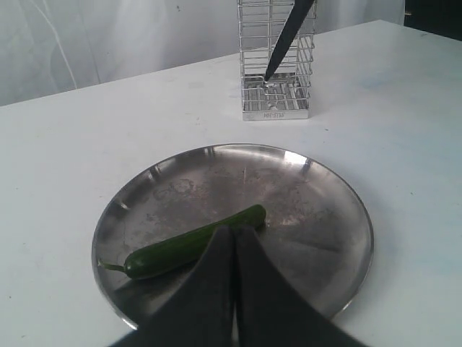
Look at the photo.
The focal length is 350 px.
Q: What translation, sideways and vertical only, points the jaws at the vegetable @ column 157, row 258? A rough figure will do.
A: Move 6 cm to the left and 11 cm down to align with the vegetable @ column 157, row 258.
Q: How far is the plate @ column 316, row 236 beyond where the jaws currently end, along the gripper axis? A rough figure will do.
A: Around 18 cm to go.
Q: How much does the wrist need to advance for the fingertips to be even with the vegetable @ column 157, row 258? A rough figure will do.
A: Approximately 15 cm.
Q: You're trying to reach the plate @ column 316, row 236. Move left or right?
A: The plate @ column 316, row 236? right.
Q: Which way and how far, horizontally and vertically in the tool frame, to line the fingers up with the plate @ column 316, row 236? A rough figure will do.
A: The alignment correction needed for the plate @ column 316, row 236 in the tool frame is 8 cm to the right and 11 cm down.
